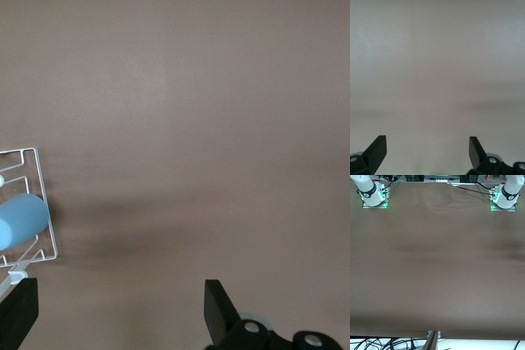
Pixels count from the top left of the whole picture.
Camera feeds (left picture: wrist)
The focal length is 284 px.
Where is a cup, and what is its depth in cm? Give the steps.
Position in the image: (13, 224)
Edges: (2, 204), (25, 241)
Size in pixels = √((25 − 2)² + (241 − 204)²) = 44 px
True size ≈ 6.9 cm
Depth = focal length × true size / size in pixels = 284 × 6.9 / 44 = 44.5 cm
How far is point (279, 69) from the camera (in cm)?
54.5
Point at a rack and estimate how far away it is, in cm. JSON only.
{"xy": [42, 191], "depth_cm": 55.6}
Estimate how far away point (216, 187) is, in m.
0.574
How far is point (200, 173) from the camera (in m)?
0.568
